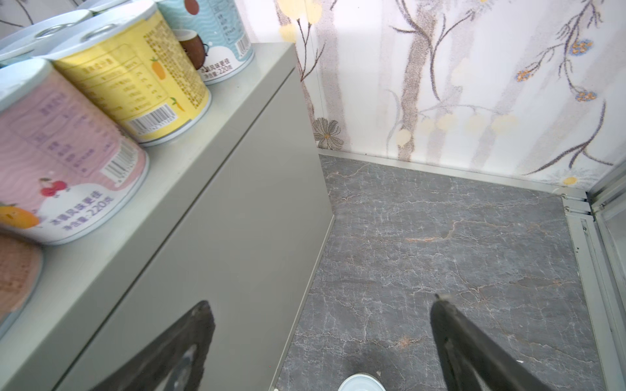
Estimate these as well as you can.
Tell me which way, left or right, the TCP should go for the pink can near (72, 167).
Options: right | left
left
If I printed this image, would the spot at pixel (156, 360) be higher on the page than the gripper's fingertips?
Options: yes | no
no
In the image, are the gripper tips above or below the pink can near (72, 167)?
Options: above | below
below
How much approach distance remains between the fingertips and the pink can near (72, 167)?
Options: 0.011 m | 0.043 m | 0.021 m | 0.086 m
0.043 m
